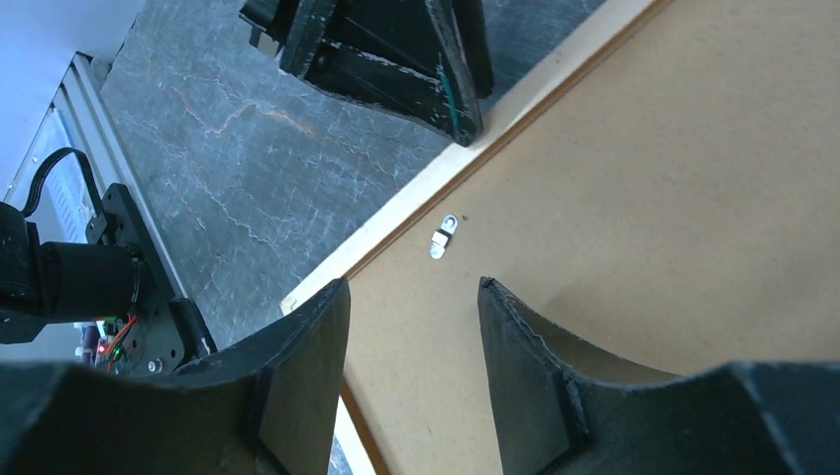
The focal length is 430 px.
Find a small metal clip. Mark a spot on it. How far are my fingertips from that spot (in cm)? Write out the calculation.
Where the fingertips would meet: pixel (413, 287), depth ≈ 15.0 cm
Small metal clip: pixel (442, 237), depth ≈ 21.3 cm
Forward = object depth − fingertip depth = 21.3 − 15.0 = 6.3 cm
Right of the fingertips ≈ 1.4 cm
Down from the fingertips ≈ -1.8 cm
Total distance = √(forward² + right² + down²) = √(6.3² + 1.4² + (-1.8)²) = 6.7 cm
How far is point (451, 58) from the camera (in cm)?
15.7
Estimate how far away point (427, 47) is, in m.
0.158
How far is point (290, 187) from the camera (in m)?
0.290
